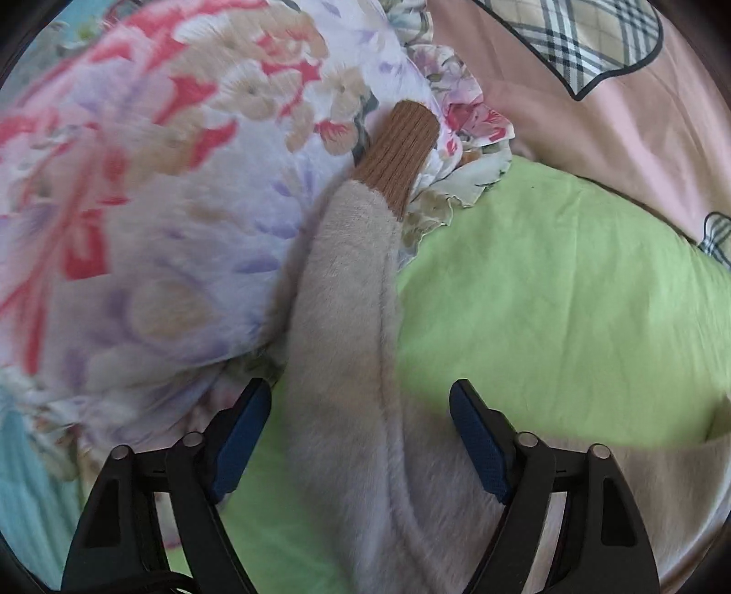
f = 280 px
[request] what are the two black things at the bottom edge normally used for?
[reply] Gripping and picking up objects
[request] How far is pixel (371, 241) from me, looking through this camera, in cm?
[reply] Around 11.9 cm
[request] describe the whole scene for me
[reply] A fuzzy beige garment with a ribbed brown cuff lies with one sleeve pointing up across a light green cloth. A puffy white fabric with pink and purple flowers and ruffled edges is on the left, and pink fabric with plaid patches is at the top right. Two black gripper fingers with blue pads reach in from the bottom.
[request] depth of pixel (516, 468)
(Unit: cm)
[reply] Around 6.3 cm
[request] Distance from camera to the floral quilt at (160, 206): does it exceed 20 cm?
[reply] No
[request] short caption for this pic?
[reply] Fuzzy beige sleeve on colorful fabrics
[request] What's the distance between the floral quilt at (160, 206) and pixel (265, 492), in cm?
[reply] Around 12.9 cm
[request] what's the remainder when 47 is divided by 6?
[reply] The remainder is 5, since 6 times 7 is 42.
